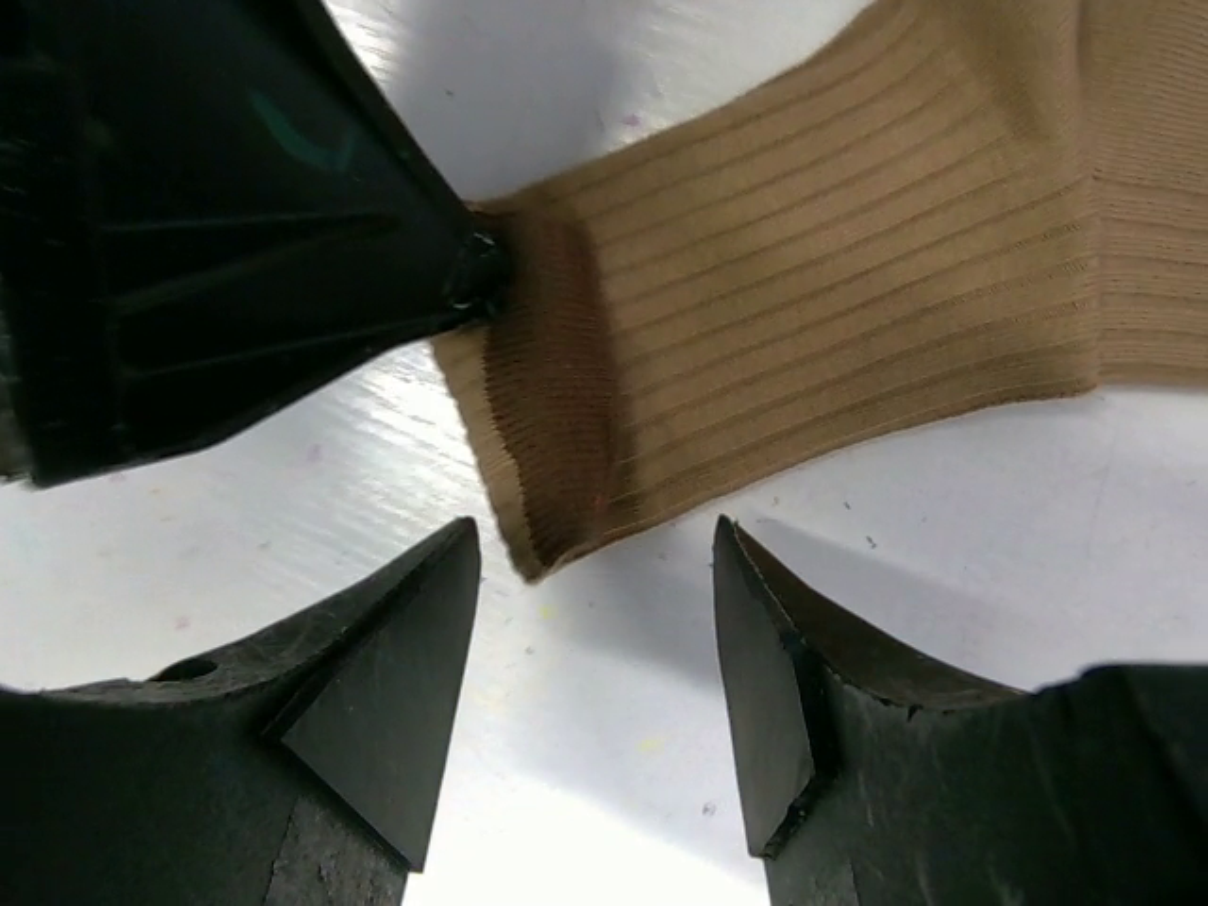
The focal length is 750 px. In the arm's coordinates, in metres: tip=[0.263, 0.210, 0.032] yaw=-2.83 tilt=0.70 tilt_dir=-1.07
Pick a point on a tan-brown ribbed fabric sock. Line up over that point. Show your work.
Tan-brown ribbed fabric sock: pixel (946, 221)
Going straight down, the gripper lands at: (592, 541)
Gap right in the picture ≈ 0.066 m
Gap up in the picture ≈ 0.063 m
Picture right, in the arm's axes = (cos(yaw), sin(yaw)) = (cos(-2.83), sin(-2.83)) = (-0.952, -0.307)
Picture up, in the arm's axes = (-sin(yaw), cos(yaw)) = (0.307, -0.952)
Move = gap right * picture right + gap up * picture up = 0.066 * (-0.952, -0.307) + 0.063 * (0.307, -0.952) = (-0.043, -0.080) m
Goal = tip + move = (0.263, 0.210) + (-0.043, -0.080) = (0.220, 0.130) m
Length of the move = sqrt((-0.043)^2 + (-0.080)^2) = 0.091 m
Lined up already (within 0.02 m)? 0.091 >= 0.02, so no
